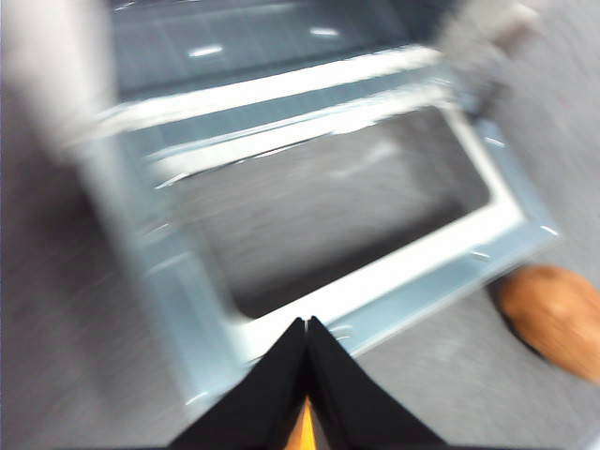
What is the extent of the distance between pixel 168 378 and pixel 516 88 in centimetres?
42.8

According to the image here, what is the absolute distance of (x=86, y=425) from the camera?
0.216 m

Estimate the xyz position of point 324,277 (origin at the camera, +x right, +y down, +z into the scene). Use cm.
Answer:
(1.2, 3.6, 29.3)

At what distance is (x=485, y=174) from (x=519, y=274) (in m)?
0.098

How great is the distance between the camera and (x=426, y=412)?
288mm

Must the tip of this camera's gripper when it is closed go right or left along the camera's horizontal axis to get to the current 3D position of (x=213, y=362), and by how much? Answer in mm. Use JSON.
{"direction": "left", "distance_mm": 47}

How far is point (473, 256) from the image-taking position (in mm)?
295

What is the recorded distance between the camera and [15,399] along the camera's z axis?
20.9 cm

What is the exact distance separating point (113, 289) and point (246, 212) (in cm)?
9.4

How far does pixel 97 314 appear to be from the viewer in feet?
0.774

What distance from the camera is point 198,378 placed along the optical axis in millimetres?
206

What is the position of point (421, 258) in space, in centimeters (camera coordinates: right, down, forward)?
(7.5, 2.1, 27.9)

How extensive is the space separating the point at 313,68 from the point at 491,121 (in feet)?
0.733

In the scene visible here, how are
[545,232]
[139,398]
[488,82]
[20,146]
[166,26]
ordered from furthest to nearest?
1. [488,82]
2. [545,232]
3. [166,26]
4. [20,146]
5. [139,398]

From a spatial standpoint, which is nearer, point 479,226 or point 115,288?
point 115,288

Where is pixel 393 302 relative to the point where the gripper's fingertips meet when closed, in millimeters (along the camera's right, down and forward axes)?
(51, 17, 135)

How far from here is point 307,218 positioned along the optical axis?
1.002 feet

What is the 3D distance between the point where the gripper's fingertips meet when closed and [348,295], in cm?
12.9

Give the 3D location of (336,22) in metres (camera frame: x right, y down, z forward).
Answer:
(0.025, -0.172, 0.363)

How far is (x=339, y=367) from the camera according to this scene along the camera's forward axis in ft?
0.291

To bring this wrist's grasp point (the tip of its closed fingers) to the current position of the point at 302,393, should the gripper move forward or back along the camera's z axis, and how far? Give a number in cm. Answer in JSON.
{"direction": "back", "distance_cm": 1.8}

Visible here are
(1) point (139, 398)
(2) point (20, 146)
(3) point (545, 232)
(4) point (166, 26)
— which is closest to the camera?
(1) point (139, 398)

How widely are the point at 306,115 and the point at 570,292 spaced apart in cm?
22.9

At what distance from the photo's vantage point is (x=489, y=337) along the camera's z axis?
1.077ft

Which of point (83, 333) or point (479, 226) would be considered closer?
point (83, 333)

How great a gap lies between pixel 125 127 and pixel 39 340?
0.121 metres

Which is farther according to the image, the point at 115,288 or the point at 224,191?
the point at 224,191
